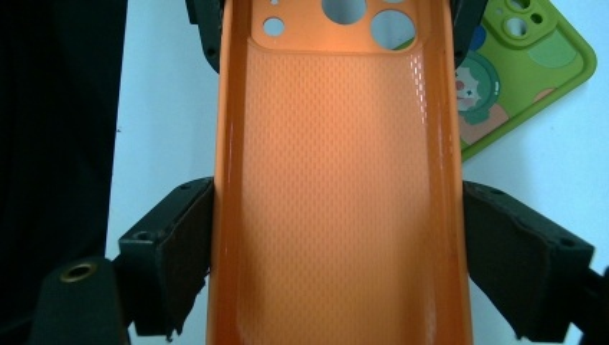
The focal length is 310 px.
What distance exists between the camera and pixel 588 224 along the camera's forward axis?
0.562ft

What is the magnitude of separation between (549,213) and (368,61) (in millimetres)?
150

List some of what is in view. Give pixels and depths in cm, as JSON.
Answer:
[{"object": "green cartoon phone case", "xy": [527, 72], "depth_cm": 17.6}]

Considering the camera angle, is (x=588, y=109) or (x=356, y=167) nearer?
(x=356, y=167)

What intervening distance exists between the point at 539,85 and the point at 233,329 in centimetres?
19.9

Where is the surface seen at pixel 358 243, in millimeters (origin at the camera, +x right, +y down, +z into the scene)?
(15, 20, 86)

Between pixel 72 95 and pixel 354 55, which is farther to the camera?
pixel 72 95

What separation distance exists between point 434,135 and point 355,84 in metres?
0.028

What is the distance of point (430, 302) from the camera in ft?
0.275

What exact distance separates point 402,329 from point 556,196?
0.493 ft

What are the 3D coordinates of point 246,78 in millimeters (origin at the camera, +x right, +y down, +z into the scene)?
(-18, -28, 94)

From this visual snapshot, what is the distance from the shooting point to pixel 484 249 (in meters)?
0.072

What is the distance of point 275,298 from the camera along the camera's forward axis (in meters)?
0.083

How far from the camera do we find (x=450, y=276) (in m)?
0.080

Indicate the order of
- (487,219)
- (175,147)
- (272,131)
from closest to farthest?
(487,219) → (272,131) → (175,147)

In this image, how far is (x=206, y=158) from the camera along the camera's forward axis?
6.81 inches

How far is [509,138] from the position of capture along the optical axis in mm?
180

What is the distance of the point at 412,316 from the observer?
0.273ft
